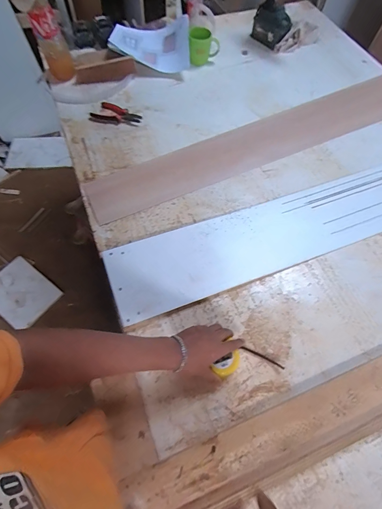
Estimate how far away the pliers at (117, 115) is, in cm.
91.1
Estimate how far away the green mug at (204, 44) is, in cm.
101.6
